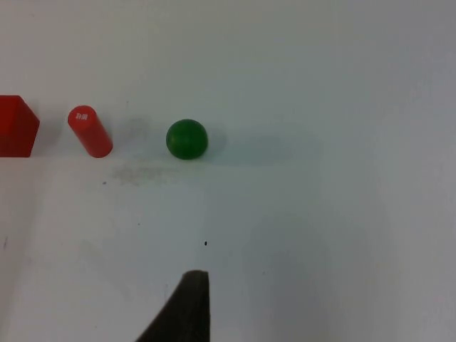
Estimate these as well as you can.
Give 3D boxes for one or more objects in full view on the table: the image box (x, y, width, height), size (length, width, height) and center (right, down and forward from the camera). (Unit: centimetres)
1. red cylinder: [68, 105, 45, 53]; [2.8, 2.7, 6.2]; [-14.4, -3.8, 46.5] cm
2. green ball: [166, 119, 42, 41]; [4.3, 3.3, 4.0]; [-4.3, -2.9, 46.7] cm

